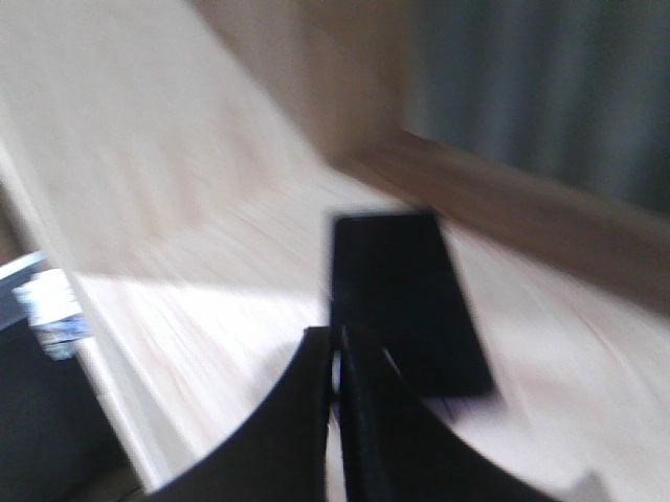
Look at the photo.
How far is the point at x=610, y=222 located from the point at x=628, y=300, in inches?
~4 in

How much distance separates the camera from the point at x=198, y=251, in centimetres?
~36 cm

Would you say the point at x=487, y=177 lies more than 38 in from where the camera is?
No

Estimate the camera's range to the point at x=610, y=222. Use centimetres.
~37 cm

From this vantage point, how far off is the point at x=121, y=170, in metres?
~0.33 m

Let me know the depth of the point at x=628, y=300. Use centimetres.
~30 cm

